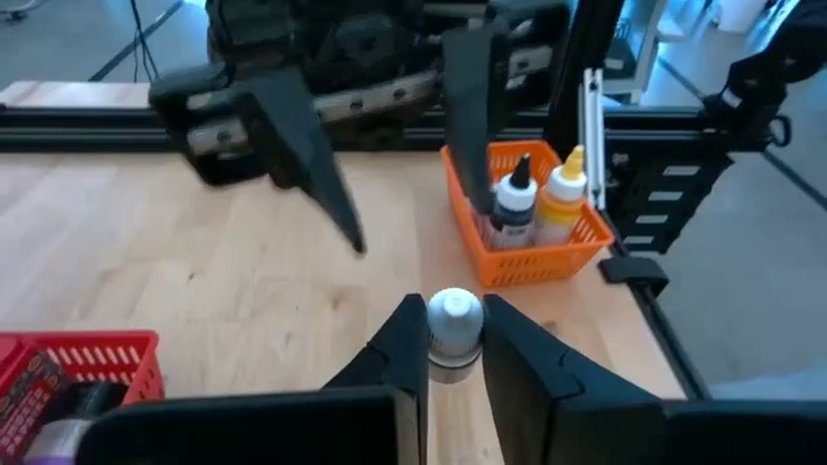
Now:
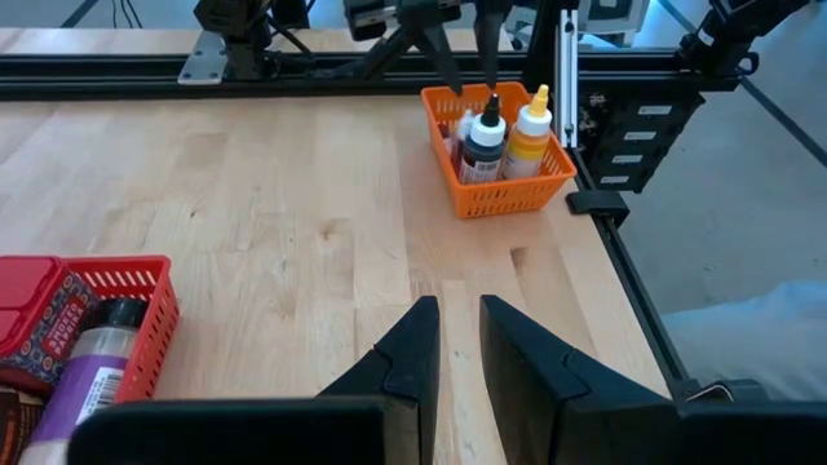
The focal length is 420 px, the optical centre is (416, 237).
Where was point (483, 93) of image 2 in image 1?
[510, 153]
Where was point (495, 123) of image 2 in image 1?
[525, 185]
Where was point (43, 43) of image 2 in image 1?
[57, 96]
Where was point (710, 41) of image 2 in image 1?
[736, 102]
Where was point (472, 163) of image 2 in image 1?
[499, 228]
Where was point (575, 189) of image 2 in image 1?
[608, 255]
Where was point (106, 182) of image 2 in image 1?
[102, 240]
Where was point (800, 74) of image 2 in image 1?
[804, 133]
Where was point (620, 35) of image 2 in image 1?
[627, 95]
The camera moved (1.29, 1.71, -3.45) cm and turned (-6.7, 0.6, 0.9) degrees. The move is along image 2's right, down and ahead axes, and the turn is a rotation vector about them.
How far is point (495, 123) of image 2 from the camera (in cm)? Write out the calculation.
In image 1: (525, 185)
Lens distortion: small
With the camera's turn undone = (525, 185) rotated by (6.7, -0.6, -0.9) degrees = (521, 133)
Parallax in x = 521 − 495 = 26 px
Pixels from centre = 521 − 416 = 105 px
Depth = (focal length × move right − pixels from centre × move ahead) ÷ parallax = (420 × 1.29 − 105 × (-3.45)) ÷ 26 = (541.8 − (-362.25)) ÷ 26 = 904.05 ÷ 26 = 34.8 cm
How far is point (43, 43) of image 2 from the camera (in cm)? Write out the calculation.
In image 1: (57, 96)
Lens distortion: small
With the camera's turn undone = (57, 96) rotated by (6.7, -0.6, -0.9) degrees = (29, 43)
Parallax in x = 29 − 43 = -14 px
Pixels from centre = 29 − 416 = -387 px
Depth = (focal length × move right − pixels from centre × move ahead) ÷ parallax = (420 × 1.29 − (-387) × (-3.45)) ÷ (-14) = (541.8 − 1335.15) ÷ (-14) = -793.35 ÷ (-14) = 56.7 cm
